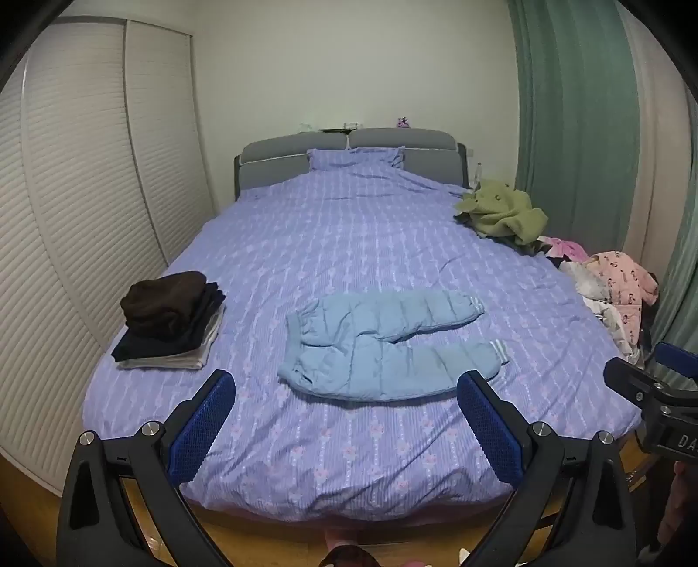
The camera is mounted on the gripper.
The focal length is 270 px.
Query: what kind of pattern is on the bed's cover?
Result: it has thin stripes with rows of small pale flower-like designs.
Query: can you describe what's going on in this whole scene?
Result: it's a bedroom with a big bed, and a pair of light blue padded pants is laid out flat on it between dark gripper arms. a folded stack of clothes sits on the left, with a crumpled green garment and a messy pile of clothes on the right. there are pale sliding doors on the left and green curtains on the right.
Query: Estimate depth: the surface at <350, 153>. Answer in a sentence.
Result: The camera sees the surface at <350, 153> at a depth of 1.80 meters.
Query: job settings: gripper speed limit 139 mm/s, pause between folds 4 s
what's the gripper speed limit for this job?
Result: the gripper speed limit is 139 mm/s.
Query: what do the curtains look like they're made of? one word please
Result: fabric
